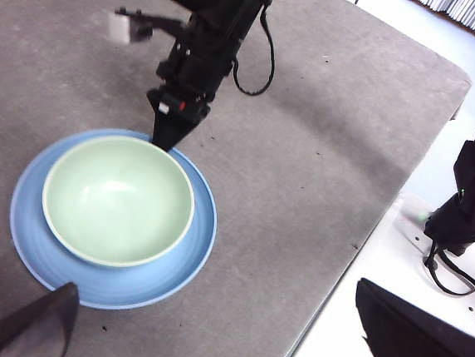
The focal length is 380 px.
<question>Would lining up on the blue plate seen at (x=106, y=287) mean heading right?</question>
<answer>No</answer>
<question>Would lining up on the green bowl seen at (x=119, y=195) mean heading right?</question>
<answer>No</answer>
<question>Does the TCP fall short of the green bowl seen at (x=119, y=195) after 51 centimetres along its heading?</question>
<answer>No</answer>
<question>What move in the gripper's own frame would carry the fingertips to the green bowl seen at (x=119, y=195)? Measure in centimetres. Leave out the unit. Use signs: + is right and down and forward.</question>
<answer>[-11.5, 7.6, 30.1]</answer>
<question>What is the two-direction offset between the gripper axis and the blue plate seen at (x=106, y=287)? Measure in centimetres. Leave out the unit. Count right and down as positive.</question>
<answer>[-11.3, 14.2]</answer>
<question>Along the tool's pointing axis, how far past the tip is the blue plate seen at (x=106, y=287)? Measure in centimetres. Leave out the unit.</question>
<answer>21.7</answer>
